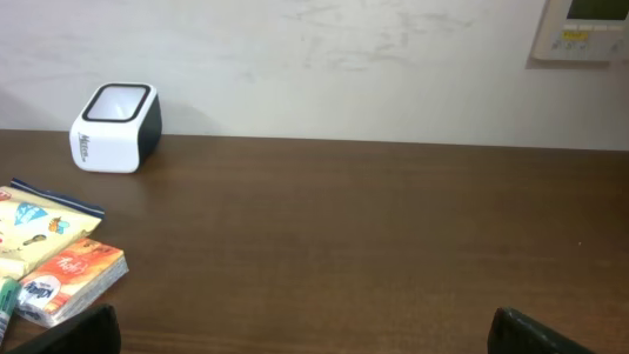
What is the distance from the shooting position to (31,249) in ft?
1.085

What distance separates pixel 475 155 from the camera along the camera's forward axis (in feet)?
1.980

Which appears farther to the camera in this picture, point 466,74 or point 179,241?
point 466,74

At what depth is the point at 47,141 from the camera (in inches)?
22.75

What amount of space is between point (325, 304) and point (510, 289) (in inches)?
6.74

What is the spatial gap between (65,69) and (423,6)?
1.781 ft

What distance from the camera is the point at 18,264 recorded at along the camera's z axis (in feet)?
1.018

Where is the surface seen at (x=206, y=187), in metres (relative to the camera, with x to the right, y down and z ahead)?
(-0.137, 0.014, 0.478)

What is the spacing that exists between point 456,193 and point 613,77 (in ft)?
1.103

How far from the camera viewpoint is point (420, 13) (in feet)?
1.793

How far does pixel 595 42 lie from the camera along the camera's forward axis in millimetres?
568

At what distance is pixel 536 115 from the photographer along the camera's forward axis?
0.623 metres

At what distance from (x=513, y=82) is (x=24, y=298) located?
0.657m

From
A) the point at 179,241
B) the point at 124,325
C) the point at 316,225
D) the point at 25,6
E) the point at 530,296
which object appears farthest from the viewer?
the point at 25,6

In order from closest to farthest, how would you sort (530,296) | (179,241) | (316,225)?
(530,296) < (179,241) < (316,225)

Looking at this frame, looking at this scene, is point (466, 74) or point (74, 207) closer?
point (74, 207)

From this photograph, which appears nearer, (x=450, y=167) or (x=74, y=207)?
(x=74, y=207)

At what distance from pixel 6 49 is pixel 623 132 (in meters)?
0.983

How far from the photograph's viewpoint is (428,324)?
307 mm

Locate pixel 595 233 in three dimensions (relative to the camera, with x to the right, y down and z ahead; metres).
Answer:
(0.315, 0.064, 0.434)

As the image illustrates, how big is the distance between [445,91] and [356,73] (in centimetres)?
14.1

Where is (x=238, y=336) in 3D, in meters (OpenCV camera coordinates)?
(-0.058, 0.121, 0.284)

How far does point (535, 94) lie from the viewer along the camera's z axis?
0.606m
